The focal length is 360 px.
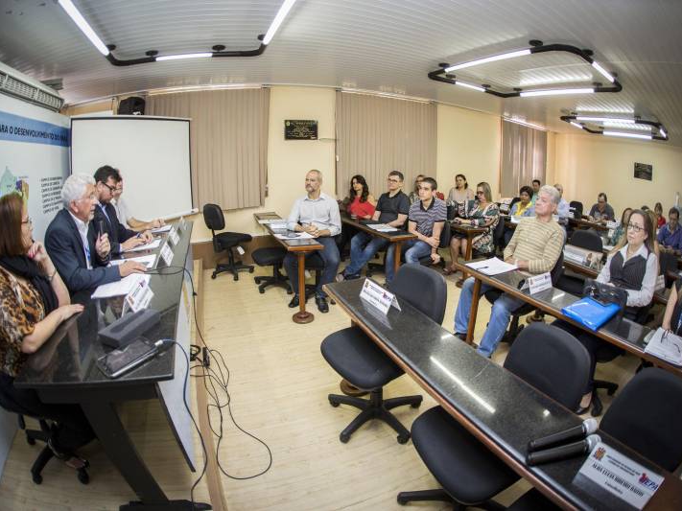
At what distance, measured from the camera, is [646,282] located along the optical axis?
2.58 metres

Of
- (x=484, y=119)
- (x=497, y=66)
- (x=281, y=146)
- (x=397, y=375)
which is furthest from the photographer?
(x=484, y=119)

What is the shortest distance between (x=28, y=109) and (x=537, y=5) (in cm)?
383

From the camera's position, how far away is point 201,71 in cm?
430

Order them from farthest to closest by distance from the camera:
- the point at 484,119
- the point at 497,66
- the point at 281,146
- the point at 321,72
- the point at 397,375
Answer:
the point at 484,119
the point at 281,146
the point at 321,72
the point at 497,66
the point at 397,375

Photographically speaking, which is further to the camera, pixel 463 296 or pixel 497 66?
pixel 497 66

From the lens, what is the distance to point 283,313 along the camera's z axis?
401cm

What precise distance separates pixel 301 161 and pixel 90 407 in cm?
510

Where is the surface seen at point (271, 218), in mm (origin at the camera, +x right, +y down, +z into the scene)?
(-1060, -577, 5658)

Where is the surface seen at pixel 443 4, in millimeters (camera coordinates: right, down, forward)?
(735, -1794, 2580)

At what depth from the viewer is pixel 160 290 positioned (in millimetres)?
2206

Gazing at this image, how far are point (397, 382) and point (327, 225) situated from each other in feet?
7.16

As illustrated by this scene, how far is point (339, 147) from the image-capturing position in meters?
6.21

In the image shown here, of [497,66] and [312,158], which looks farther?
[312,158]

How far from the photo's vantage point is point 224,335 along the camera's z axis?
11.7 feet

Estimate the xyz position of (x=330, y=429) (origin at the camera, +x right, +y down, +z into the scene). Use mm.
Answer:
(-65, 1121, 2341)

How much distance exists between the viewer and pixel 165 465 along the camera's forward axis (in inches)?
77.3

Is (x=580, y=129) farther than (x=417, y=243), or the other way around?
(x=580, y=129)

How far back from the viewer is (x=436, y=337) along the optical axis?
1895 mm

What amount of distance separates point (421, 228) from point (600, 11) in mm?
2655

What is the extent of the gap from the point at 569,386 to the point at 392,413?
1.25 meters

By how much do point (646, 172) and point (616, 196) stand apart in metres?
0.91

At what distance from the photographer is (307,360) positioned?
3127 mm
